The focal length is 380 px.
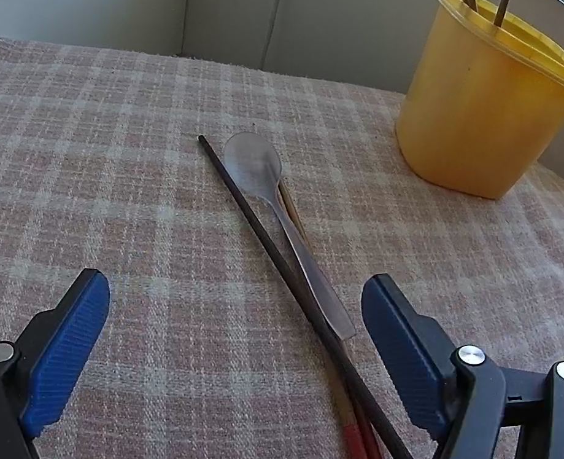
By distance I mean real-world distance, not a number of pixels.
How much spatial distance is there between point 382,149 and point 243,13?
326 mm

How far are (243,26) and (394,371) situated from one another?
52.8cm

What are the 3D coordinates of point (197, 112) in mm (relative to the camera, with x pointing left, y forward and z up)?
(64, 276, 90)

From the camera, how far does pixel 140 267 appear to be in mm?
188

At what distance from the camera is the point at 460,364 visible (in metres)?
0.07

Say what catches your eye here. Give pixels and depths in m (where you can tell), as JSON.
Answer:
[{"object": "checked cloth", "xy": [45, 169], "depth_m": 0.204}, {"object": "black chopstick", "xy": [291, 286], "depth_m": 0.202}, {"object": "clear plastic spoon", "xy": [280, 211]}, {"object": "yellow plastic tub", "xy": [484, 94], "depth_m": 0.224}]

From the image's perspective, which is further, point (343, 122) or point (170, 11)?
point (170, 11)

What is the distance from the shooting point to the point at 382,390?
0.18 meters

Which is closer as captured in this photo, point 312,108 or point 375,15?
point 312,108

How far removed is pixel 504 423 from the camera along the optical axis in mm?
66

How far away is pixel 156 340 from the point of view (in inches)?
6.62

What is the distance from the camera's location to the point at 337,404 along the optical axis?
173mm

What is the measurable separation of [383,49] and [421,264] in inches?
12.84

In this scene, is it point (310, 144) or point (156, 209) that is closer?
point (156, 209)

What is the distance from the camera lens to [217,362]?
17.1 cm

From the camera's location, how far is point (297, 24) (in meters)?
0.47

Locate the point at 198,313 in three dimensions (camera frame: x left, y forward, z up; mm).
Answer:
(41, 184, -42)

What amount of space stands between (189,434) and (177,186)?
146 mm
